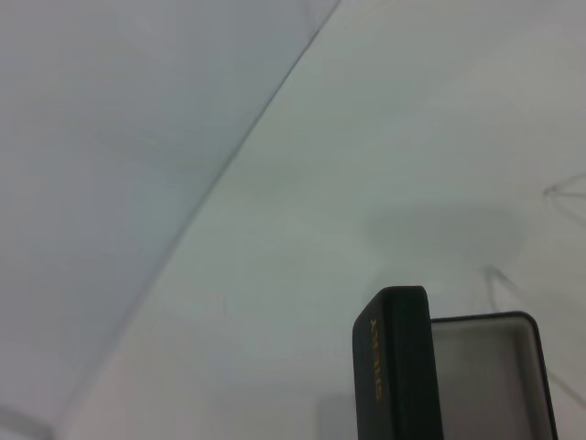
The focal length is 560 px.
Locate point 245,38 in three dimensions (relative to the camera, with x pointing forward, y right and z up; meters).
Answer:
(0.435, -0.032, 0.143)

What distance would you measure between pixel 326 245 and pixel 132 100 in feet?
0.565

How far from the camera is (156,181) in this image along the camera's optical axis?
0.400m

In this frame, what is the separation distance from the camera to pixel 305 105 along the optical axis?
0.508 metres

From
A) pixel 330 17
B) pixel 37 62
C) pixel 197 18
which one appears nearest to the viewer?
pixel 37 62

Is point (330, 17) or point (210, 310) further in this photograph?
point (330, 17)

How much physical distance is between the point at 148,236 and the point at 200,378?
0.109 meters

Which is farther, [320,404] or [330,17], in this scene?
[330,17]

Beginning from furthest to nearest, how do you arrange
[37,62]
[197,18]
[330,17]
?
[330,17] → [197,18] → [37,62]

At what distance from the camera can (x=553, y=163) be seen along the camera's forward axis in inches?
15.86

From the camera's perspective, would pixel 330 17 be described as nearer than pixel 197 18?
No

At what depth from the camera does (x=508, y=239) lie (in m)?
0.380

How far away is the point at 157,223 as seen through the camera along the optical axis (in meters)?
0.417

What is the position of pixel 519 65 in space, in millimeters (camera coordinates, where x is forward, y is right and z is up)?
(463, 191, 129)

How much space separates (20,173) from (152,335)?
0.167m

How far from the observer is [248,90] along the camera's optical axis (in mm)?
458

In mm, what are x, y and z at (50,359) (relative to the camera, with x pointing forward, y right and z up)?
(373, -156, -91)

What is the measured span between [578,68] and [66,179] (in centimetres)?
38.9

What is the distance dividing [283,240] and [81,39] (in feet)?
0.662

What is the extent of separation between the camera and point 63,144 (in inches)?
12.87

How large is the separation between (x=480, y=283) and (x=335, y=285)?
0.098m

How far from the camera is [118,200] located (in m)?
0.376

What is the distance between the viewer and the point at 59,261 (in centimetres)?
35.2
